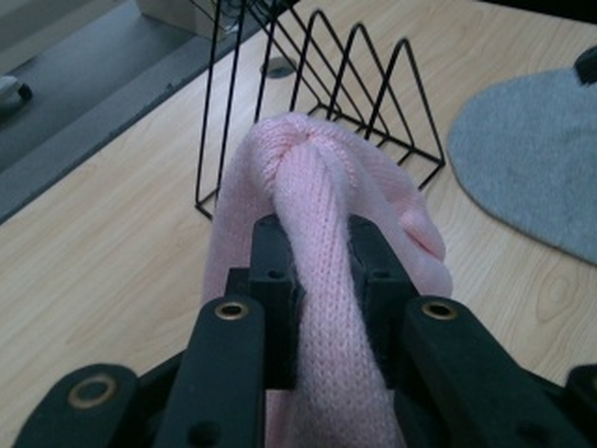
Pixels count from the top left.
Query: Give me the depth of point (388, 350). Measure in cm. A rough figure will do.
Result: 8 cm
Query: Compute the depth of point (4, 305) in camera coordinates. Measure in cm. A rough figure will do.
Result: 36 cm
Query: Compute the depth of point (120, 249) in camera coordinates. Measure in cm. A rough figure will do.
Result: 38 cm
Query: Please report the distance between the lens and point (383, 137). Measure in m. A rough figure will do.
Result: 0.43 m
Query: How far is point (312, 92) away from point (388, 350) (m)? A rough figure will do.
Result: 0.41 m
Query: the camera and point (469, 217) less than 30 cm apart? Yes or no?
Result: No
